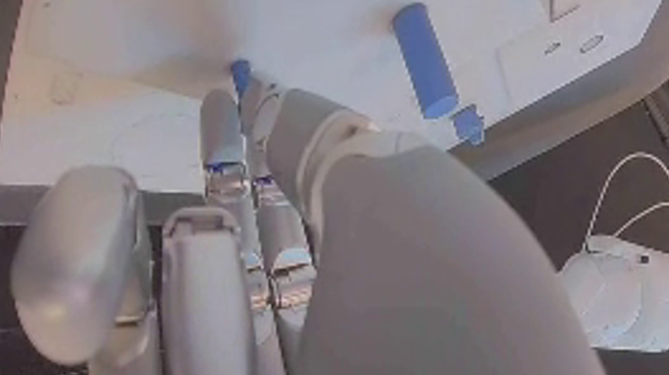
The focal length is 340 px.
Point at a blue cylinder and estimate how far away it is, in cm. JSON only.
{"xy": [429, 74], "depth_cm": 13.0}
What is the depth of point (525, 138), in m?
0.504
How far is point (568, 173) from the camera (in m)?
0.629
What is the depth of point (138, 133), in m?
0.166
